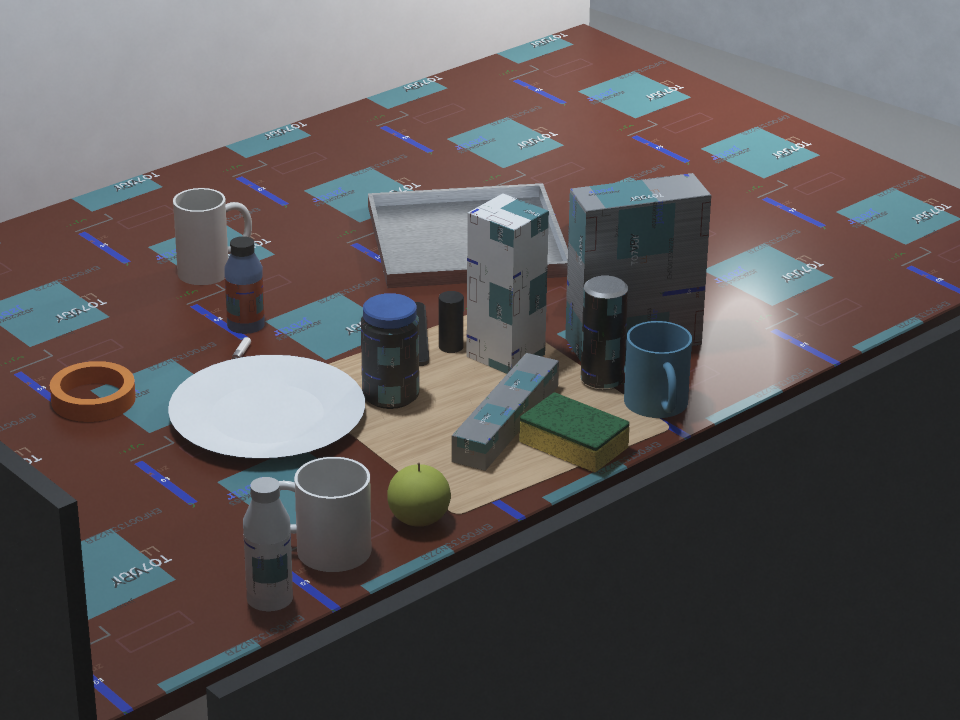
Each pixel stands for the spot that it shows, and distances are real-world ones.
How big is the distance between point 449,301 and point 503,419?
22.9cm

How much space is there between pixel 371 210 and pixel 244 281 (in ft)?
1.130

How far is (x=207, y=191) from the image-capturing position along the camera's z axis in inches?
124.76

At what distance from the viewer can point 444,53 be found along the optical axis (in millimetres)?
3749

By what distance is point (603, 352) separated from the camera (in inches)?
114.75

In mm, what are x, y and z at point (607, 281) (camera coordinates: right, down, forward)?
(152, -94, 2904)

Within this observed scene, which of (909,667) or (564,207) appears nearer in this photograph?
(909,667)

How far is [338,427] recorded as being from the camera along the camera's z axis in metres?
2.845

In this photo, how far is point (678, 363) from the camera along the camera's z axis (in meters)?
2.862

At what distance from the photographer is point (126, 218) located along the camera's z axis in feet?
10.920

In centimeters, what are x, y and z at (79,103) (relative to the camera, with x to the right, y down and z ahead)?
(-54.8, -35.1, 332.4)

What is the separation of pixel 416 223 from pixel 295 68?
388 millimetres

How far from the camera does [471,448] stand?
2.783 meters

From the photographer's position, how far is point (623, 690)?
2.518 meters

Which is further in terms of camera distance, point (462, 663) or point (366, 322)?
point (366, 322)

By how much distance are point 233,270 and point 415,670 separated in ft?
2.892

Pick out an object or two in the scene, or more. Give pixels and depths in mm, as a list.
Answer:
- can [604, 332]: 2901 mm
- plate [266, 406]: 2900 mm

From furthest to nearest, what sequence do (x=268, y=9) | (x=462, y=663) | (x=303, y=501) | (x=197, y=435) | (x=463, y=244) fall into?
(x=268, y=9), (x=463, y=244), (x=197, y=435), (x=303, y=501), (x=462, y=663)
